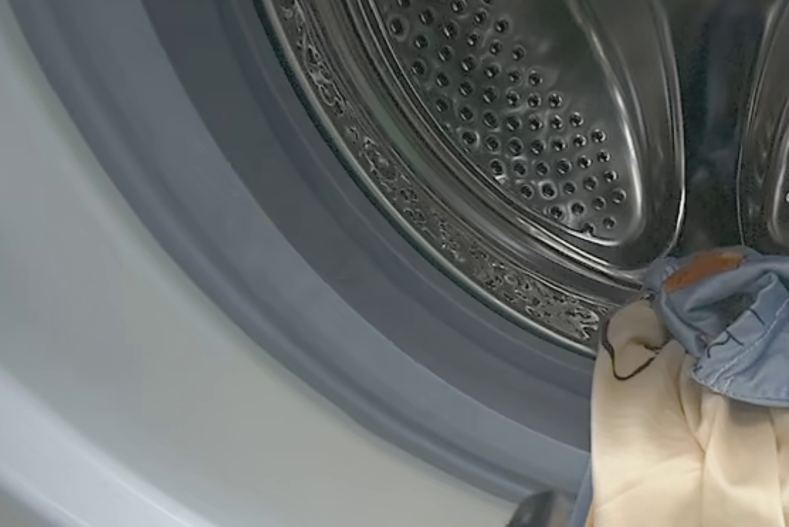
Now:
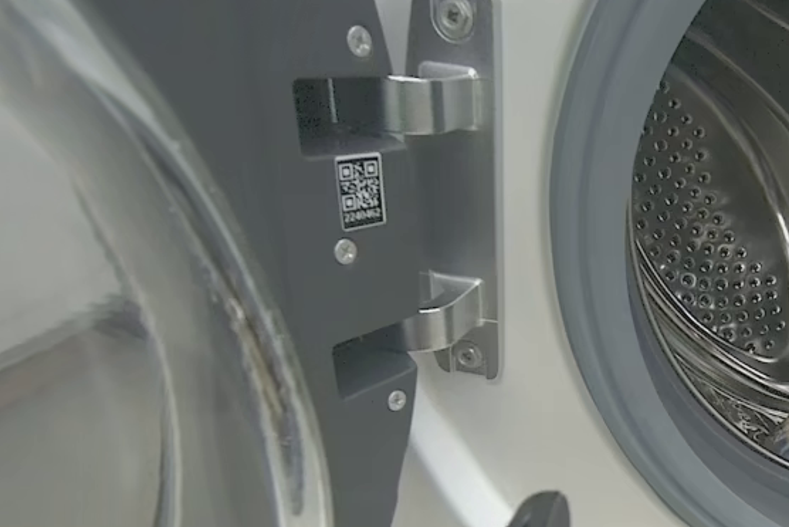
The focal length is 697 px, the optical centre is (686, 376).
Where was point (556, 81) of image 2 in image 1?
out of view
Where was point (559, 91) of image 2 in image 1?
out of view
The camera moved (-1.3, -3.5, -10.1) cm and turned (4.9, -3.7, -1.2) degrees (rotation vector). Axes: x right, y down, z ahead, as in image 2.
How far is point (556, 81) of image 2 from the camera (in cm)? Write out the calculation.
In image 1: out of view, so can't triangulate
Depth by eye ≈ 19.7 cm
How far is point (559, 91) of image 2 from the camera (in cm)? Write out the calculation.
In image 1: out of view, so can't triangulate
Depth by eye ≈ 19.9 cm
